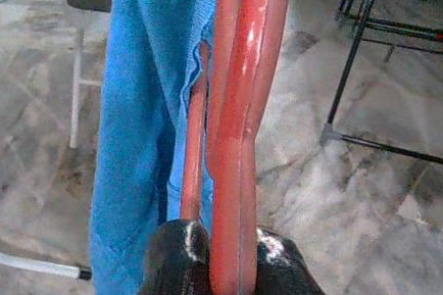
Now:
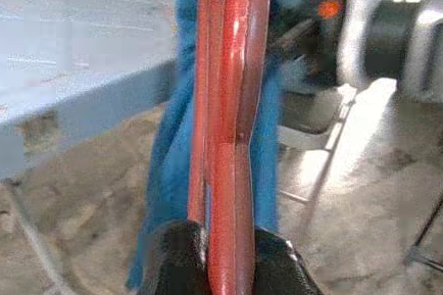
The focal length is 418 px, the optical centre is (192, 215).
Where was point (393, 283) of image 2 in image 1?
[313, 164]
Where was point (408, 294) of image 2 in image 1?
[329, 171]
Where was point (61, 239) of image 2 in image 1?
out of view
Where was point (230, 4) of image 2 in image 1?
moved
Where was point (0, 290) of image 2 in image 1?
out of view
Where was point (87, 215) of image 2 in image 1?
out of view
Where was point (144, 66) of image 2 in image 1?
out of view
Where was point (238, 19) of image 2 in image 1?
moved
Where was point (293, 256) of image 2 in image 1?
on the gripper
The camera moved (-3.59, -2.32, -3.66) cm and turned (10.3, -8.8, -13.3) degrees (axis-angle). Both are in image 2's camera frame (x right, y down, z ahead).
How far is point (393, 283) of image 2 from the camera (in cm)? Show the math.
Same point in image 1: (313, 164)
Lens distortion: small
Without the rotation = (313, 164) rotated by (-10.3, 8.8, 13.3) degrees = (386, 277)
Disparity in x = 386 - 393 = -7 px, too small to triangulate
Depth by eye ≈ 121.8 cm
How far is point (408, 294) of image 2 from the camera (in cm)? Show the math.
Same point in image 1: (329, 171)
Lens distortion: small
Without the rotation = (329, 171) rotated by (-10.3, 8.8, 13.3) degrees = (403, 288)
Disparity in y = 288 - 294 = -6 px, too small to triangulate
Depth by eye ≈ 119.4 cm
